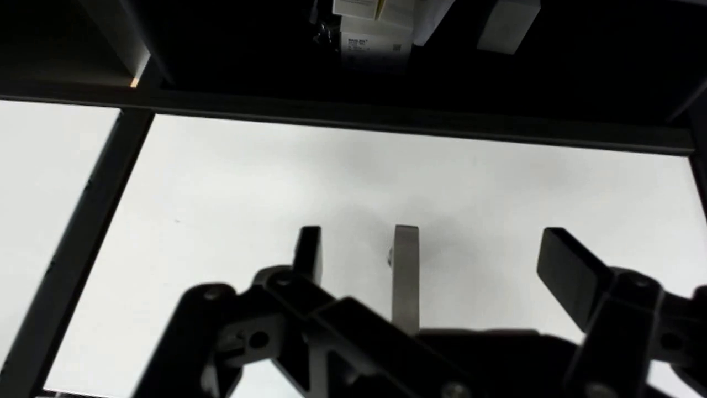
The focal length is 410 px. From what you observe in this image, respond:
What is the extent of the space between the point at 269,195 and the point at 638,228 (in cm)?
21.0

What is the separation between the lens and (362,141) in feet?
0.83

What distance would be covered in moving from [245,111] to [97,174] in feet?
0.31

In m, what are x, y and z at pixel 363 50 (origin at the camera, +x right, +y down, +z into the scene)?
(0.009, -0.193, 0.520)

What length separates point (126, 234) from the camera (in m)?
0.23

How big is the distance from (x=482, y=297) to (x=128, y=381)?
177mm

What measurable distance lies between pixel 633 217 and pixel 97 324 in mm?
293

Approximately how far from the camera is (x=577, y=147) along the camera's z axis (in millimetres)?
252

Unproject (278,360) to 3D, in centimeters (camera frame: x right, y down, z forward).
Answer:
(-2.2, 4.6, 11.5)

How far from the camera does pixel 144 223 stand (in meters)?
0.23

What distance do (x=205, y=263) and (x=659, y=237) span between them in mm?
249

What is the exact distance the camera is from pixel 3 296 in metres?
0.21

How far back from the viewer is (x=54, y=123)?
265mm

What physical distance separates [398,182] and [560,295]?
0.12 meters

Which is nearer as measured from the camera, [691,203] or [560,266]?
[560,266]

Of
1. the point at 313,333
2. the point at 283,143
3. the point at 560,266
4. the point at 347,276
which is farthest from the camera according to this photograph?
the point at 283,143

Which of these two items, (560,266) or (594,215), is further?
(594,215)

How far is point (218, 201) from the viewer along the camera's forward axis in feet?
0.77

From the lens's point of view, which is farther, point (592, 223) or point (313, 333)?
point (592, 223)

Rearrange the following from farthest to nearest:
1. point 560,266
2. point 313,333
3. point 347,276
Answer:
1. point 347,276
2. point 560,266
3. point 313,333

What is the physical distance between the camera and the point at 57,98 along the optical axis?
27.3 cm

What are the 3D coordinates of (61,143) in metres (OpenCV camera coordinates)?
(-0.186, -0.036, 0.257)

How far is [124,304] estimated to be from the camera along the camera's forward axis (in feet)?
0.68
